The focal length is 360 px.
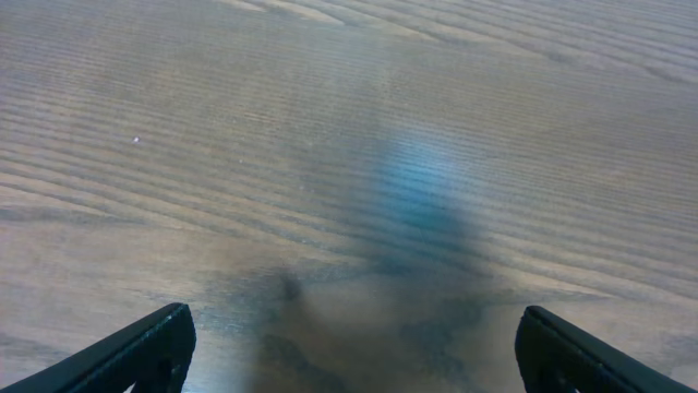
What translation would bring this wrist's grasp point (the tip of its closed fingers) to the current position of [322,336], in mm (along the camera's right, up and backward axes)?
(-13, -32, -71)

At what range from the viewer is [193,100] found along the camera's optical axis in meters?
0.223

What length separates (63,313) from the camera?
161 mm

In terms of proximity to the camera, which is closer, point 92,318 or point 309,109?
point 92,318

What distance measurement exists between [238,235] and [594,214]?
0.206 meters

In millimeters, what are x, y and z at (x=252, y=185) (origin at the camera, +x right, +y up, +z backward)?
(-56, 7, -199)

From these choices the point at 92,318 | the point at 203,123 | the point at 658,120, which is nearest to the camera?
the point at 92,318

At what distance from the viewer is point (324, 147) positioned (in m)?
0.215

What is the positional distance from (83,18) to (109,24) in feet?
0.066

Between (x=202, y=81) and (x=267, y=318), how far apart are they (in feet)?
0.519

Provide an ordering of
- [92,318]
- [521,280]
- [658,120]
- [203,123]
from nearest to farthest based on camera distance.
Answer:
[92,318] → [521,280] → [203,123] → [658,120]

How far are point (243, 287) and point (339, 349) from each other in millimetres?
55

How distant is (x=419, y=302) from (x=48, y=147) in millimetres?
223

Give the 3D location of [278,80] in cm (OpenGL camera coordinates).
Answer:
(-4.9, 7.8, -23.7)

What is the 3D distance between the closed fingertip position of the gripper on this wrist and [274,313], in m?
0.085

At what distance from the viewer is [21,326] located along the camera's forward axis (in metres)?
0.157

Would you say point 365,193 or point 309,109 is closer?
point 365,193

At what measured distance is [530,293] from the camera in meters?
0.184

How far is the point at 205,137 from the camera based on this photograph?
211mm

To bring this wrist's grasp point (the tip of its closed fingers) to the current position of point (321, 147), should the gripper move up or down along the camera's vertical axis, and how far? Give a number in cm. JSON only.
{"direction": "up", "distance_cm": 6.3}

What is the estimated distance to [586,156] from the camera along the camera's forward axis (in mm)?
229

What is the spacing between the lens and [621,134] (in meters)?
0.240

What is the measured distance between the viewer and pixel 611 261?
7.71 inches

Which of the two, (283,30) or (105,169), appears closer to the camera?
(105,169)

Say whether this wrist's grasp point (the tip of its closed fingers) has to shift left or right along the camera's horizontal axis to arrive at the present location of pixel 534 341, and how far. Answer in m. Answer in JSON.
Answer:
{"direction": "right", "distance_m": 0.046}

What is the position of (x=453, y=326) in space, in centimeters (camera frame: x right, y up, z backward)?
(4.9, -6.3, -17.3)

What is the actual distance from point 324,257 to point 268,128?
89mm
